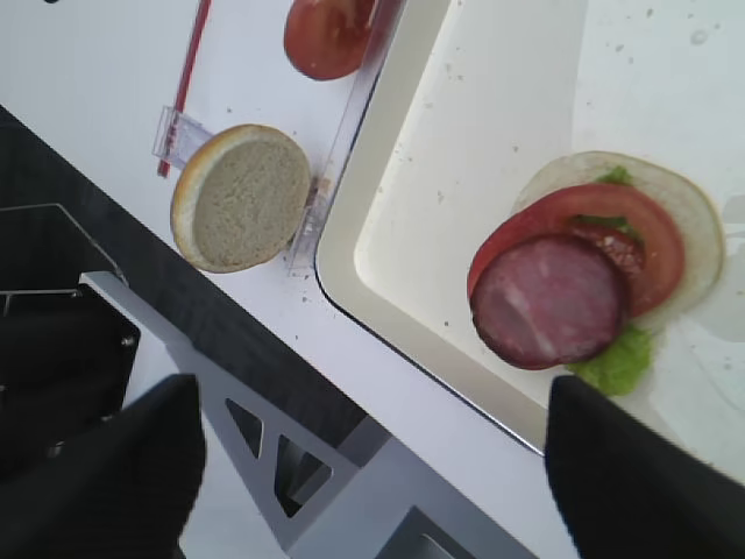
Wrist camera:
**With the gripper camera view in mind, would the meat patty near 547,301 be wider than 13 cm? (yes/no)**
no

**For the tomato slice near 634,239 to reach the location of the meat patty near 547,301, what distances along the camera's left/right, up/down and forward/back are needed?**
left 3.3 cm; down 2.4 cm; forward 0.3 cm

